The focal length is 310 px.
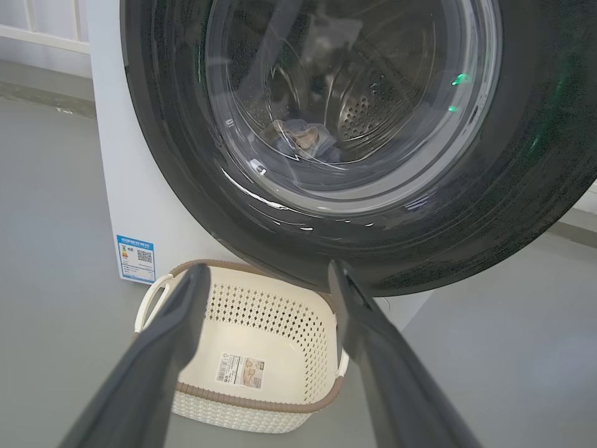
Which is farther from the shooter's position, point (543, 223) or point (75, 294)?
point (75, 294)

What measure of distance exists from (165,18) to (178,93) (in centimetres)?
7.8

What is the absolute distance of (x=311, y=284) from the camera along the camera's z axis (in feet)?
1.306

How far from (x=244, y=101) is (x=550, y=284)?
1096 millimetres

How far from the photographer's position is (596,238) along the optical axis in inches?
44.84

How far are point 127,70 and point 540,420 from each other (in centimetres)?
87.5

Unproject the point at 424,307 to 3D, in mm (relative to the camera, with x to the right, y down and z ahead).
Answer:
(296, 197, 740)

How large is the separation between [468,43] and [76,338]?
67.7 centimetres

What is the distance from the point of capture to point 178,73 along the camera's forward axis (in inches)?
13.33

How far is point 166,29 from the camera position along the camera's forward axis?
308 mm

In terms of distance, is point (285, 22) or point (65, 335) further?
point (65, 335)

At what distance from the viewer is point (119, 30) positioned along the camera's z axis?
326 mm

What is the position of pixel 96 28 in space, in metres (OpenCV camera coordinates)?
(-0.233, -0.227, 0.320)

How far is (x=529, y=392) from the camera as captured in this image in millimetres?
620

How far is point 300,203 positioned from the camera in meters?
0.413

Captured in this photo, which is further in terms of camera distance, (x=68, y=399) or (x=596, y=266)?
(x=596, y=266)

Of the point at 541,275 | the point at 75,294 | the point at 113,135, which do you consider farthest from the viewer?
the point at 541,275

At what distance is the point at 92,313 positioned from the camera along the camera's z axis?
510 millimetres

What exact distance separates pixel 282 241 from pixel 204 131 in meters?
0.178

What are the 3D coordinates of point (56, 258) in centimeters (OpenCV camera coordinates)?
(-48.6, 7.0, 56.7)

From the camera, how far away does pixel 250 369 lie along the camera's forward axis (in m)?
0.507

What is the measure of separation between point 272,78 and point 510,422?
700 millimetres

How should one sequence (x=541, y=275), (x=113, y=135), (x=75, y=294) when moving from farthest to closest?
1. (x=541, y=275)
2. (x=75, y=294)
3. (x=113, y=135)
